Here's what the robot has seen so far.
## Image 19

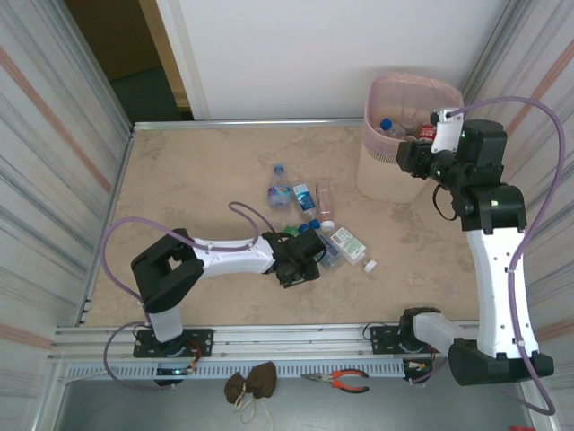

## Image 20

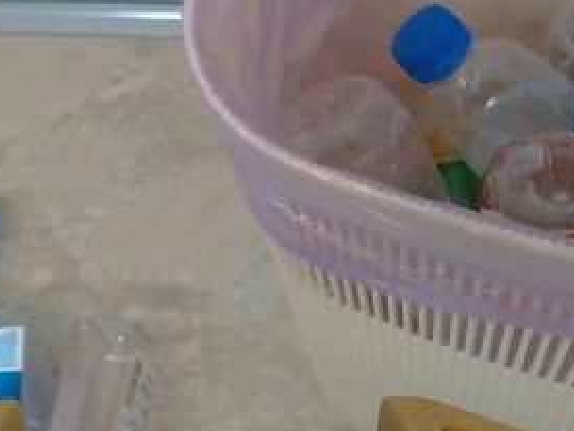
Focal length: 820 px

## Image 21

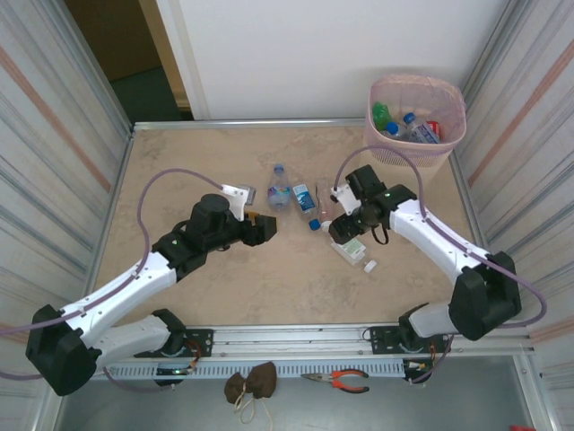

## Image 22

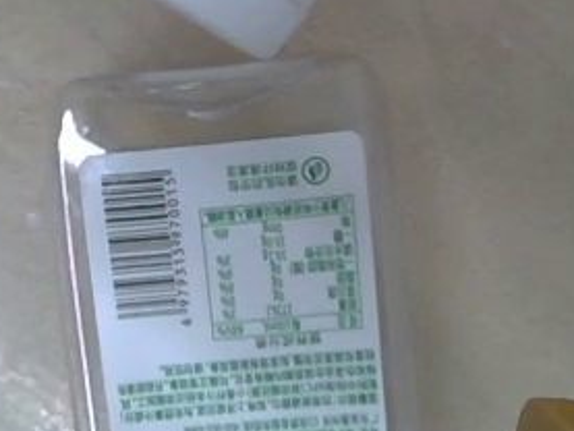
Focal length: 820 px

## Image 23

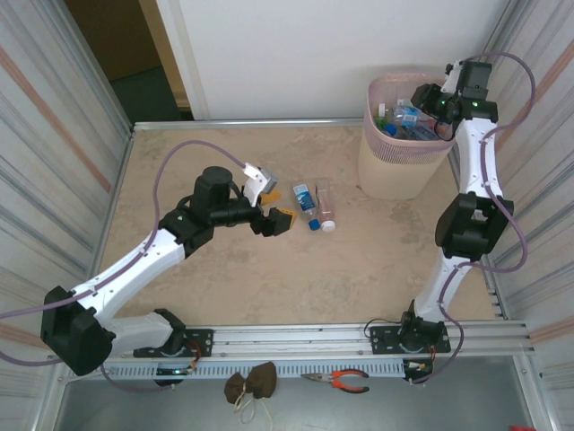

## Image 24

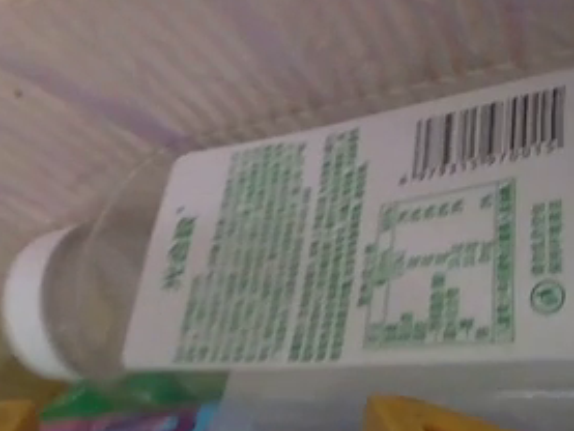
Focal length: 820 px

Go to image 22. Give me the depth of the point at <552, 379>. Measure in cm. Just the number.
20.5
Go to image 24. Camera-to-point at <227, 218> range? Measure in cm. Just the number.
17.4
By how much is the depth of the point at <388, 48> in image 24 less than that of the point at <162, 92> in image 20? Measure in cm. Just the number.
49.8
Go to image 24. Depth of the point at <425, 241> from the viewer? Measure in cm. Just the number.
14.4
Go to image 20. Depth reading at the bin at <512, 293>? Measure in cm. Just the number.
23.7
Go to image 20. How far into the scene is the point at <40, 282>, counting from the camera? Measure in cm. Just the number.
56.2
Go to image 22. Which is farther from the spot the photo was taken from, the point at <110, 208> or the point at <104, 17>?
point at <104, 17>
